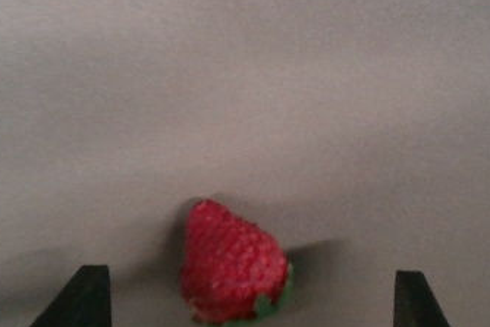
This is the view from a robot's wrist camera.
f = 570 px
In the end effector's own frame, reaching the small red strawberry at [235, 270] takes a move of 0 centimeters to the left, 2 centimeters up and 2 centimeters back.
